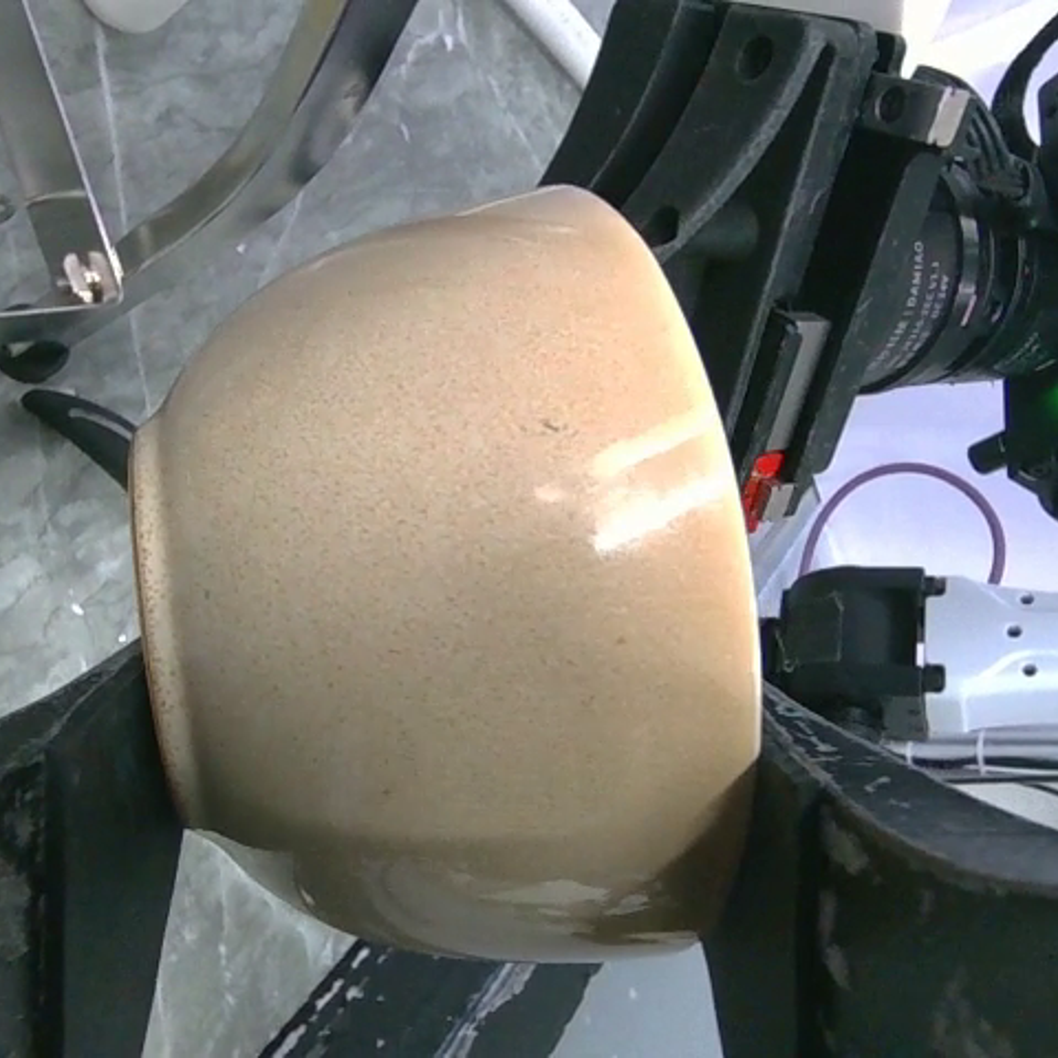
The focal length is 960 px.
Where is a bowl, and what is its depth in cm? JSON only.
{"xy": [441, 560], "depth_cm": 9.2}
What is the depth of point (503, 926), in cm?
10.1
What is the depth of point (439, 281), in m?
0.100
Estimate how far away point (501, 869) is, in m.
0.096
